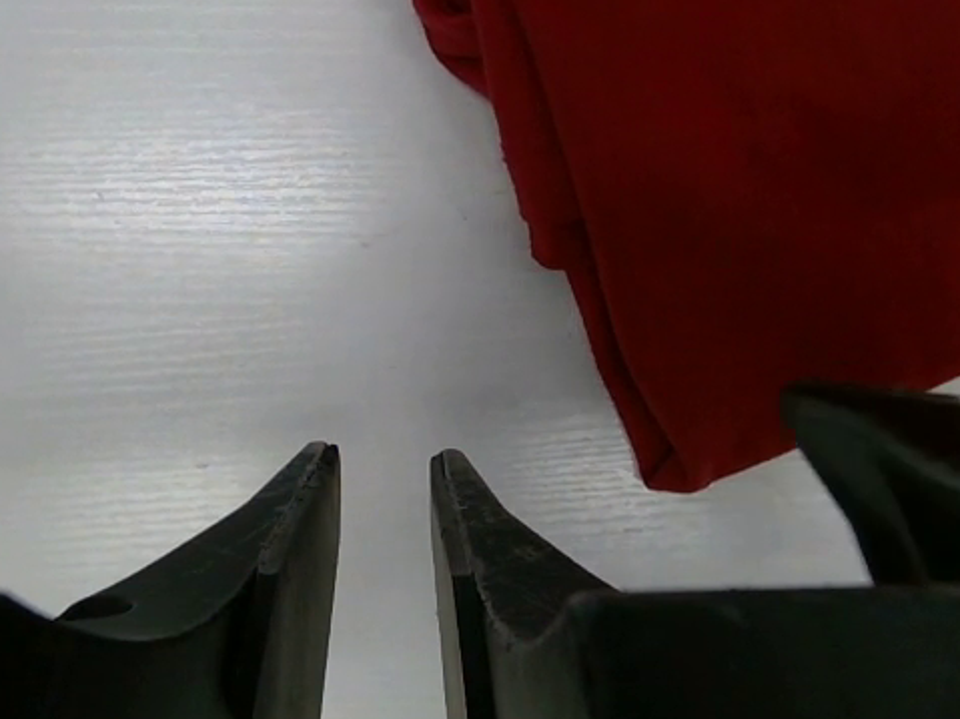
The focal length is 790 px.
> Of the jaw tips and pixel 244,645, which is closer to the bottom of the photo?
pixel 244,645
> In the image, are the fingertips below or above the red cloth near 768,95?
below
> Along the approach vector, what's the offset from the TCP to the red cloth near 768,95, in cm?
9.5 cm
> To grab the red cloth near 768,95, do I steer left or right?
right
